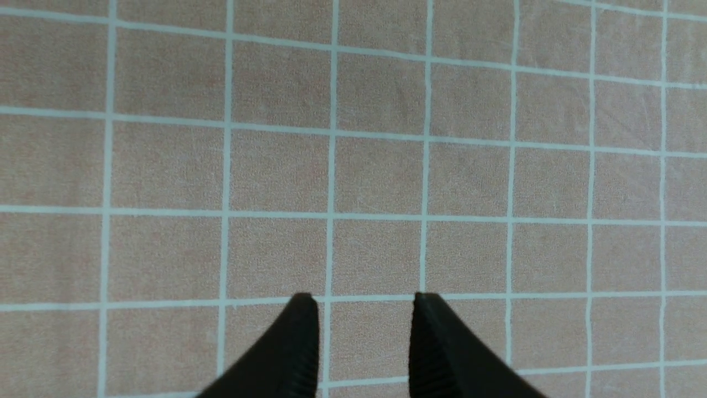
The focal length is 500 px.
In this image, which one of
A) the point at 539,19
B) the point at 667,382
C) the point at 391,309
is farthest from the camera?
the point at 667,382

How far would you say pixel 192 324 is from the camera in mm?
225

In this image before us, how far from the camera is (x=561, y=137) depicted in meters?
0.276

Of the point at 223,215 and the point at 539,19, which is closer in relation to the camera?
the point at 223,215

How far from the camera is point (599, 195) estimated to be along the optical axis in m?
0.283

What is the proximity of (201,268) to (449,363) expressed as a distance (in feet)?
0.544

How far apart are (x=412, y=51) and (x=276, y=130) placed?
0.265ft

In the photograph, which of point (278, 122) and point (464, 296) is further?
point (464, 296)

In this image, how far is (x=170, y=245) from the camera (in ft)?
0.729

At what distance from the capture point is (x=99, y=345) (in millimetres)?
214

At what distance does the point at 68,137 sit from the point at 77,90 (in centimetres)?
2.0

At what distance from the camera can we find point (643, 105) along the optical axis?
0.954ft

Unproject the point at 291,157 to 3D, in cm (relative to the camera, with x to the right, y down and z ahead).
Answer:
(-3.1, -2.2, 23.6)

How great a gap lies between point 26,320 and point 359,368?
14.7cm

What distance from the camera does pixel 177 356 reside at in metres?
0.223

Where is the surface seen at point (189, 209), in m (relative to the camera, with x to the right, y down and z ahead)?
(-0.075, 0.002, 0.224)

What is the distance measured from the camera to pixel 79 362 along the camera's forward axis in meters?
0.212

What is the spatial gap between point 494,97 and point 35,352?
245 mm

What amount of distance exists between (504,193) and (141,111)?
0.601 ft

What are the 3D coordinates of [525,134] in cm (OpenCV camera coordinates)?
(9.1, -3.8, 27.0)

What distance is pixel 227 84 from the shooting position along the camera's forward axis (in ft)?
0.751

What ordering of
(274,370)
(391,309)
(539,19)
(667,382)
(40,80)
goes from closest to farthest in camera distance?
1. (274,370)
2. (40,80)
3. (391,309)
4. (539,19)
5. (667,382)

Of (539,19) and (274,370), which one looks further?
(539,19)
